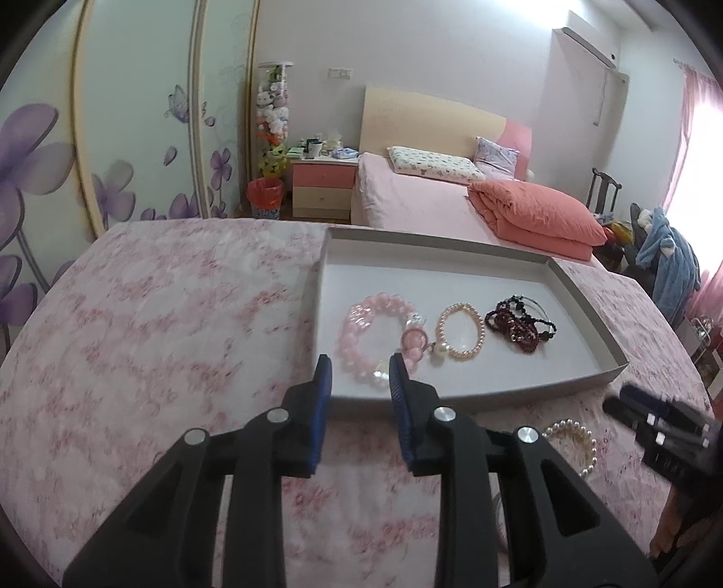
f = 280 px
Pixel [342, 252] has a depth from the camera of 312 millimeters.
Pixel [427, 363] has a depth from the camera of 218 millimeters.
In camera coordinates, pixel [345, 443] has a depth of 162 millimeters.
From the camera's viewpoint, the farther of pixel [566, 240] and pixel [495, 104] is pixel [495, 104].
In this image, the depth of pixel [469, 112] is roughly 1723 millimeters.
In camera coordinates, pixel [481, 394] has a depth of 160 millimeters.
